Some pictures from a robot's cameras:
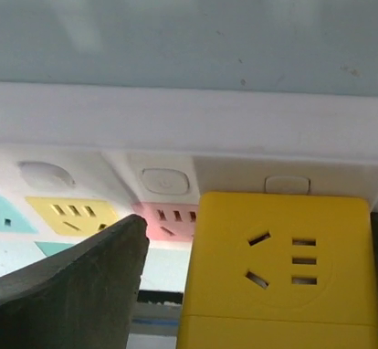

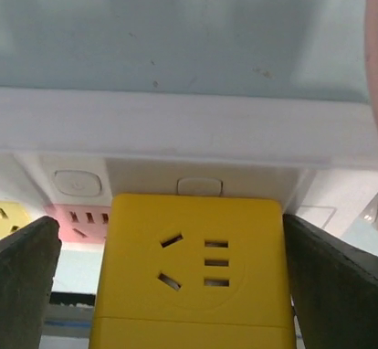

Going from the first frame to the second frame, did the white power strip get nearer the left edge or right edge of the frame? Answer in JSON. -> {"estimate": "left edge"}
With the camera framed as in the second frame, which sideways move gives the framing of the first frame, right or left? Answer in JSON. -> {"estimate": "left"}
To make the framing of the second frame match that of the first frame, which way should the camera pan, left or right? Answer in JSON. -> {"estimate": "left"}
